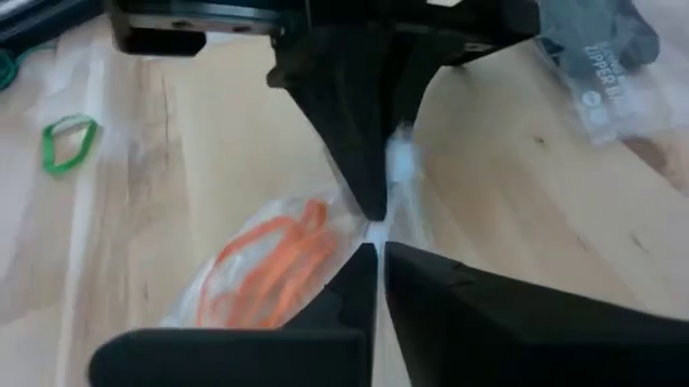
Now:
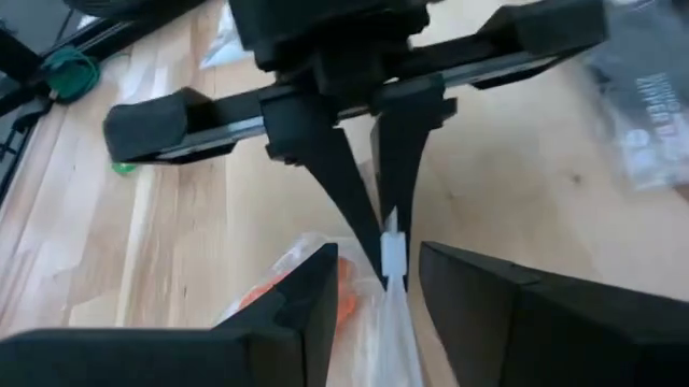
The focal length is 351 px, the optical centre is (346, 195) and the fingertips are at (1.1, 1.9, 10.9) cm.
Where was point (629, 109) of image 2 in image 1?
[581, 73]
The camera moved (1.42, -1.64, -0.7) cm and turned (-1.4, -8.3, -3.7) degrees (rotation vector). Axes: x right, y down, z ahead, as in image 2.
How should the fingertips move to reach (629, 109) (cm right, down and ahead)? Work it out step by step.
Same point in image 1: (581, 73)
Lens distortion: small
Without the rotation = (581, 73) rotated by (1.4, 8.3, 3.7) degrees = (675, 67)
Parallax in x = 675 - 629 = 46 px
Pixels from centre = 675 - 346 = 329 px
Depth = (focal length * move right - pixels from centre * move ahead) / parallax = (351 * 1.42 - 329 * (-0.7)) / 46 = (498.42 - (-230.3)) / 46 = 728.72 / 46 = 15.8 cm
Right of the camera ≈ 12.9 cm
Down from the camera ≈ -4.0 cm
From the fingertips = (right, down, depth) - fingertips = (12.9, -4.0, 15.8) - (1.1, 1.9, 10.9) = (11.8, -5.9, 4.9) cm
Is that point where the fingertips would close? no
